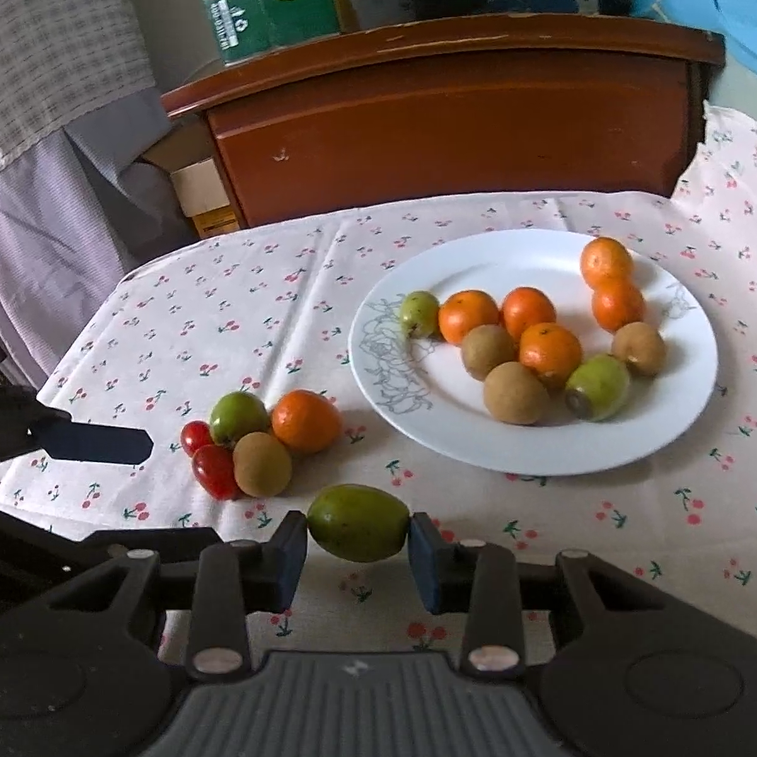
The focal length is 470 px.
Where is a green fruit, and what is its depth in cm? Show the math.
Position in the image: (355, 522)
Edge pixels: (348, 560), (366, 486)
Apparent span = sqrt((366 - 348)**2 + (560 - 486)**2) = 76 px
Actual span ~ 2.4 cm
Depth = focal length * actual span / apparent span = 470 * 2.4 / 76 = 14.8 cm
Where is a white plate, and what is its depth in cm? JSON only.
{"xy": [418, 385], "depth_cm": 23.1}
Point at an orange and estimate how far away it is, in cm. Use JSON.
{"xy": [548, 348], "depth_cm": 20.0}
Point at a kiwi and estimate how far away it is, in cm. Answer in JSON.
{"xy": [488, 345], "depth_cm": 21.1}
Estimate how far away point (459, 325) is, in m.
0.235
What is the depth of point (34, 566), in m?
0.110
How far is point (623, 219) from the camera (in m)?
0.314
